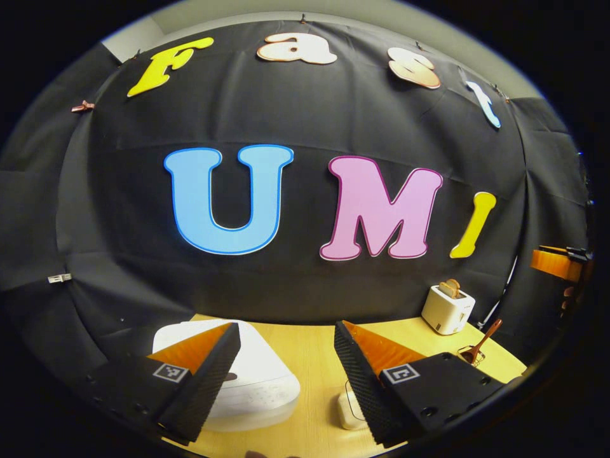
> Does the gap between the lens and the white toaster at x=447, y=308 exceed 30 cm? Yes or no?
Yes
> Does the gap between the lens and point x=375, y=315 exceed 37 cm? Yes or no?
Yes
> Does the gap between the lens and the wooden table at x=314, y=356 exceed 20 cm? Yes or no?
Yes
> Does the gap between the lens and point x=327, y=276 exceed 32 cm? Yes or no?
Yes
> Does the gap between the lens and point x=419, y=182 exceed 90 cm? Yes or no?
No
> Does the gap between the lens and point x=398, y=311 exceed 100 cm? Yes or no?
No
